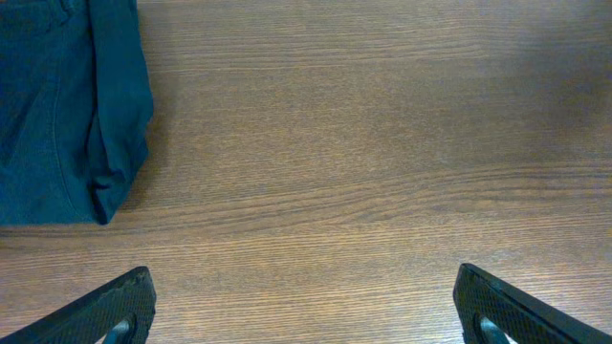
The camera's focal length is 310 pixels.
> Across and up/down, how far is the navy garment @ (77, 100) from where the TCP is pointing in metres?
left by 0.198 m / up by 0.011 m
